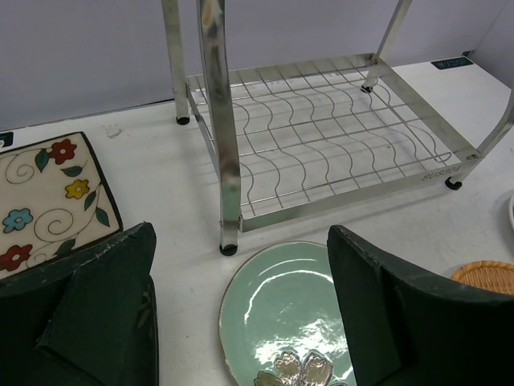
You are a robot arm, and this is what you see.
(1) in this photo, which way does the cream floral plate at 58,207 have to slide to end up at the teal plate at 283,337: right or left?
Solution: right
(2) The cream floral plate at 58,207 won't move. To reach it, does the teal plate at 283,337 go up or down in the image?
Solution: up
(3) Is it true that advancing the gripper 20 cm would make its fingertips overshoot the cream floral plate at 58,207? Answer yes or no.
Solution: yes
